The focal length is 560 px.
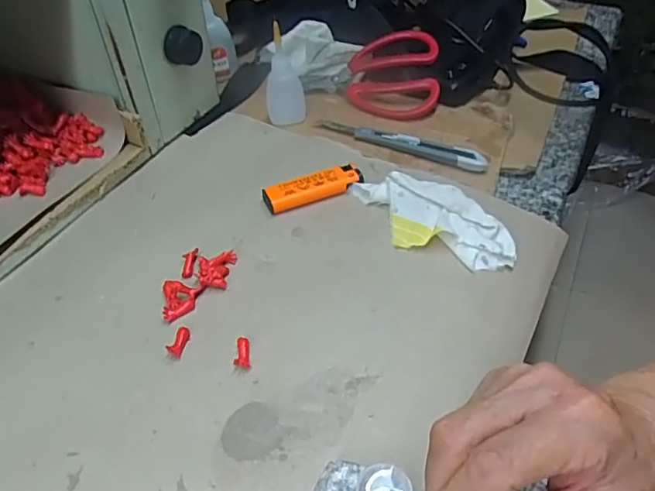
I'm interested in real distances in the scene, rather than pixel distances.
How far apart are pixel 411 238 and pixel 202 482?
217 millimetres

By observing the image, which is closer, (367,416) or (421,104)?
(367,416)

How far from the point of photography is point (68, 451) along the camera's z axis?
12.39 inches

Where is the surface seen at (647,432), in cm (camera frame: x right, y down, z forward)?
(13.5, 7.9, 23.5)

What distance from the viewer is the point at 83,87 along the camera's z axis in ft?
1.571

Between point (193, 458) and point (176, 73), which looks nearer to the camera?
point (193, 458)

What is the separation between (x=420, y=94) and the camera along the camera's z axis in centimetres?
54.4

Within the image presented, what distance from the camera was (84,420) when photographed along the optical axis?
1.073 feet

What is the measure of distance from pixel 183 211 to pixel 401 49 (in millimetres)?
273

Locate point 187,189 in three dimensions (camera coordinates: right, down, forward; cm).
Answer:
(-11.9, -4.8, 47.7)

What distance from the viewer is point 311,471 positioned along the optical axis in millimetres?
303

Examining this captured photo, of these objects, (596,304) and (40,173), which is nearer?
(40,173)

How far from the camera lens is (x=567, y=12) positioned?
712mm

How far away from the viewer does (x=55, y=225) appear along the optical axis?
1.424 feet

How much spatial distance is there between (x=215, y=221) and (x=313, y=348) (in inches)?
5.61

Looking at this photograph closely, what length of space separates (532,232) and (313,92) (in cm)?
26.2

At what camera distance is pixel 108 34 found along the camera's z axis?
424 mm

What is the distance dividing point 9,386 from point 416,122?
388 mm

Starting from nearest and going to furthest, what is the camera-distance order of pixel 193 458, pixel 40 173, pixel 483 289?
1. pixel 193 458
2. pixel 483 289
3. pixel 40 173

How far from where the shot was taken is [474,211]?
0.422 m

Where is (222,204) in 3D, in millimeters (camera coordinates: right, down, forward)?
(-87, -34, 463)

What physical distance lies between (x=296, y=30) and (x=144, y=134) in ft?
0.687

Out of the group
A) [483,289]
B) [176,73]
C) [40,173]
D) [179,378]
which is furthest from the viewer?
[176,73]
